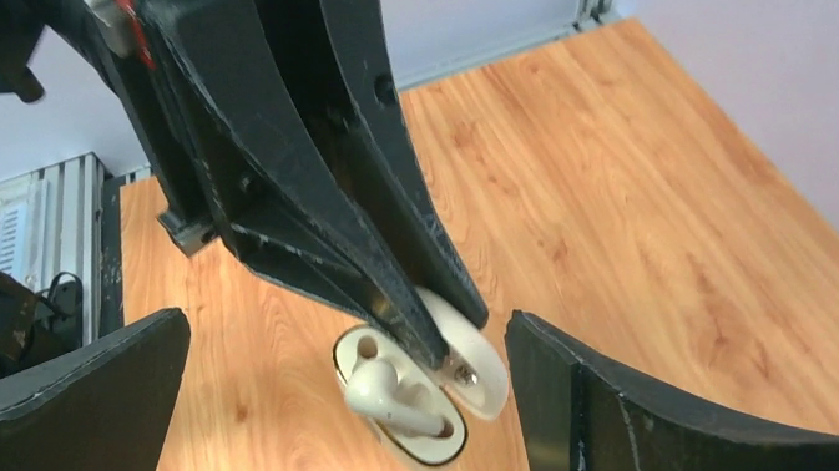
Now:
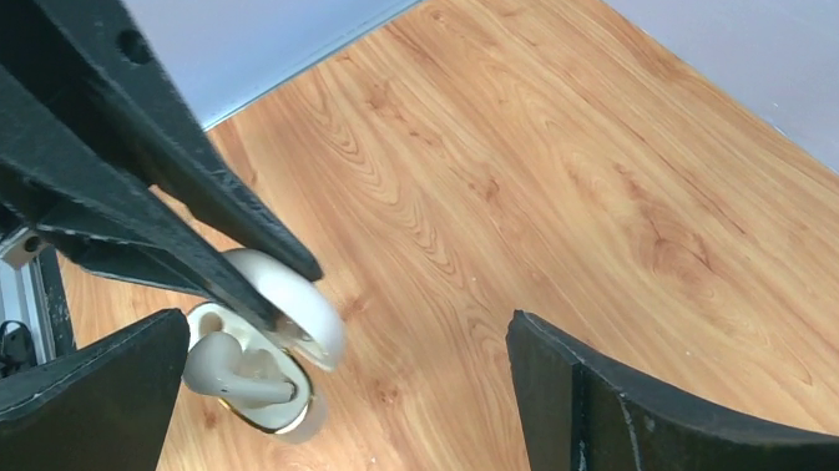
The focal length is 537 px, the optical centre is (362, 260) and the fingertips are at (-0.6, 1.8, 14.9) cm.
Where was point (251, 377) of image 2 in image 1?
[409, 408]
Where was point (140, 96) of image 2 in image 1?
[379, 135]
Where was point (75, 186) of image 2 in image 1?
[316, 208]
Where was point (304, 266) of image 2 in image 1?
[478, 315]
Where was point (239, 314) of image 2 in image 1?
[402, 347]
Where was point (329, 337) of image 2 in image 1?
[495, 388]
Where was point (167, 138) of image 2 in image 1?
[394, 178]
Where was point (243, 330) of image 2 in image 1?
[403, 362]
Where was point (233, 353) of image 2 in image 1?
[392, 381]
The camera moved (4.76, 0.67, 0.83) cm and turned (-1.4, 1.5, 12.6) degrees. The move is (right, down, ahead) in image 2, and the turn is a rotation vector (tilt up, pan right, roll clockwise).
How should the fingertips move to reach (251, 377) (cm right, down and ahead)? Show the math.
In image 1: (409, 408)
Lens distortion: small
With the camera's turn undone = (409, 408) rotated by (1.4, -1.5, -12.6) degrees = (424, 382)
Disparity in x = 424 - 251 = 173 px
Pixels from centre = 424 - 362 = 62 px
Depth = (focal length * move right - pixels from centre * move ahead) / disparity = (537 * 4.76 - 62 * 0.83) / 173 = (2556.12 - 51.46) / 173 = 2504.66 / 173 = 14.5 cm
Right of the camera = (x - centre x) * depth / focal length = (251 - 362) * 14.5 / 537 = -3.0 cm
Down from the camera = (y - centre y) * depth / focal length = (377 - 260) * 14.5 / 537 = 3.2 cm
Offset = (right, down, depth) - fingertips = (-3.0, 3.2, 14.5) - (-0.6, 1.8, 14.9) = (-2.4, 1.4, -0.4) cm
Is that point where the fingertips would close? maybe
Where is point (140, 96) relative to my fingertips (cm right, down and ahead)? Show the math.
In image 1: (379, 135)
Lens distortion: small
With the camera's turn undone = (379, 135) rotated by (1.4, -1.5, -12.6) degrees = (336, 122)
Disparity in x = 336 - 140 = 196 px
Pixels from centre = 336 - 362 = -26 px
Depth = (focal length * move right - pixels from centre * move ahead) / disparity = (537 * 4.76 - (-26) * 0.83) / 196 = (2556.12 - (-21.58)) / 196 = 2577.7 / 196 = 13.2 cm
Right of the camera = (x - centre x) * depth / focal length = (140 - 362) * 13.2 / 537 = -5.5 cm
Down from the camera = (y - centre y) * depth / focal length = (96 - 260) * 13.2 / 537 = -4.0 cm
Offset = (right, down, depth) - fingertips = (-5.5, -4.0, 13.2) - (-0.6, 1.8, 14.9) = (-4.9, -5.8, -1.7) cm
Is that point where the fingertips would close? no
